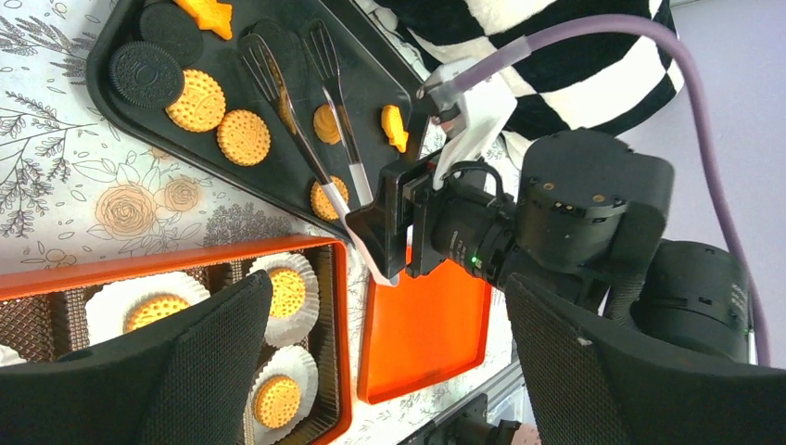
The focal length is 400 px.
If a vertical crop line were drawn between the small orange cookie at [276, 400] and the dark cookie at [145, 73], which side, left or right, should you keep to retain the dark cookie at [145, 73]?

left

Suppose a bug flipped the camera feed horizontally. Would the dark cookie at [145, 73] then show up to the left or right of the small orange cookie at [276, 400]?

right

Mirror this picture across its vertical midline: is the round cookie at [244, 133] now right or left of centre?

right

If the round cookie at [244, 133] were pushed sideways toward the image's nearest edge, would it go left or right?

left

